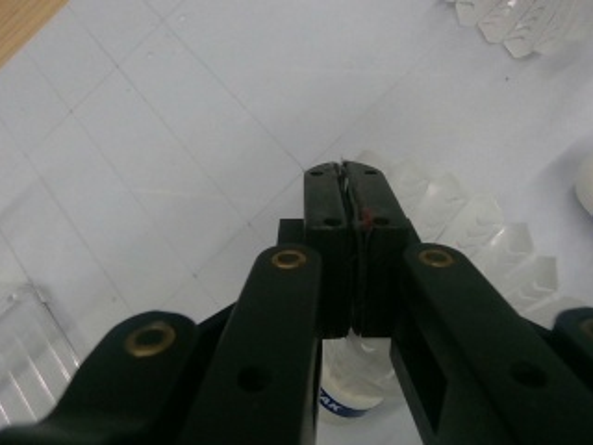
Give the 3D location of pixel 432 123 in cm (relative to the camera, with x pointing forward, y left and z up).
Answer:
(14.9, -5.1, 3.7)

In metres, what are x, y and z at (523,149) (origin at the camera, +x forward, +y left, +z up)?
(0.139, -0.081, 0.026)

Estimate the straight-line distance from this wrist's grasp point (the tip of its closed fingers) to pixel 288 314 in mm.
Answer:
49

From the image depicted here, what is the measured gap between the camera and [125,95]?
18.7cm

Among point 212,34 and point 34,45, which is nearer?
point 212,34

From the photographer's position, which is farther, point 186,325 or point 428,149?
point 428,149

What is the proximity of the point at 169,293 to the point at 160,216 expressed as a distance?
1.29 inches

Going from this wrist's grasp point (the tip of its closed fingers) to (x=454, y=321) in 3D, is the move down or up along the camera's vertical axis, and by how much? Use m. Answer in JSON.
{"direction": "down", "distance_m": 0.019}

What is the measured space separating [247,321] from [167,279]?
4.45 inches

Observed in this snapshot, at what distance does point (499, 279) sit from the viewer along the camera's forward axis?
123mm

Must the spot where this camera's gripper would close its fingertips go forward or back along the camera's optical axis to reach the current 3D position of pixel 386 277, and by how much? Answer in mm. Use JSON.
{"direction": "back", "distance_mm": 24}

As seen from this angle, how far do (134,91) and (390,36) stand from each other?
11.5 centimetres

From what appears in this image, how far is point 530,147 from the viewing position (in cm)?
13.8

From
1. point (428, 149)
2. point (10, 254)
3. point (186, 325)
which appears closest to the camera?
point (186, 325)

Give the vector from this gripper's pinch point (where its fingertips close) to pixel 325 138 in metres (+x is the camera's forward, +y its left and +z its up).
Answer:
(0.051, -0.001, 0.029)

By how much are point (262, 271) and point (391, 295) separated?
1.12 inches

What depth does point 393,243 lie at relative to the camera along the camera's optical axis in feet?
0.272

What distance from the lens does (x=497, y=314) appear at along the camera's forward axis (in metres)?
0.061

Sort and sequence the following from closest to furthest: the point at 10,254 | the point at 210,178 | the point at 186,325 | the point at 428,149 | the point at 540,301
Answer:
the point at 186,325 < the point at 540,301 < the point at 428,149 < the point at 210,178 < the point at 10,254

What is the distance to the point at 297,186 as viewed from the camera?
159mm

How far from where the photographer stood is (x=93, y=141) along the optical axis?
0.187 metres

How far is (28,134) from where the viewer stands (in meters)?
0.198

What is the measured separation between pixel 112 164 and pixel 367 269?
143mm

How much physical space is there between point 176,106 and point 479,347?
0.532 feet

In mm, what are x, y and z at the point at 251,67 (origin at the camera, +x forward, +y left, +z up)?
(173, 19, 66)

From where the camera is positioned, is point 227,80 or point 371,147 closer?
point 371,147

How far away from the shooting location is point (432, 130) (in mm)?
148
